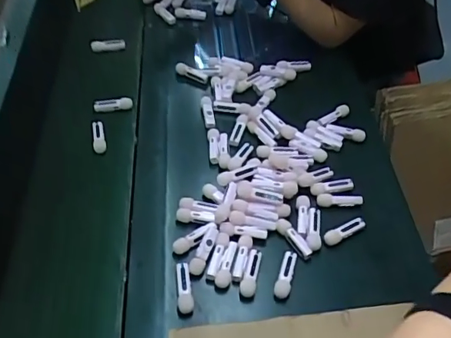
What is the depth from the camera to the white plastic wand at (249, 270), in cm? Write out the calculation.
Opposite edges: (254, 249), (245, 298)
True size parallel to the image plane ≈ 6.6 cm
Apparent size = √((254 - 245)² + (298 - 249)²) = 50 px
Focal length ≈ 480 px
Depth = focal length × true size / apparent size = 480 × 6.6 / 50 = 63.4 cm
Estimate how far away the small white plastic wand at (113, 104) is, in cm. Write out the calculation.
Opposite edges: (93, 107), (133, 102)
True size parallel to the image plane ≈ 7.0 cm
Apparent size = √((133 - 93)² + (107 - 102)²) = 40 px
Depth = focal length × true size / apparent size = 480 × 7.0 / 40 = 84.0 cm
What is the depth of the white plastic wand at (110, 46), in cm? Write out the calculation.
Opposite edges: (90, 47), (125, 45)
True size parallel to the image plane ≈ 7.1 cm
Apparent size = √((125 - 90)² + (47 - 45)²) = 35 px
Depth = focal length × true size / apparent size = 480 × 7.1 / 35 = 97.4 cm
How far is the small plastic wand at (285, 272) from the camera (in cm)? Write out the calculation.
Opposite edges: (291, 251), (279, 299)
True size parallel to the image plane ≈ 6.5 cm
Apparent size = √((291 - 279)² + (299 - 251)²) = 49 px
Depth = focal length × true size / apparent size = 480 × 6.5 / 49 = 63.7 cm
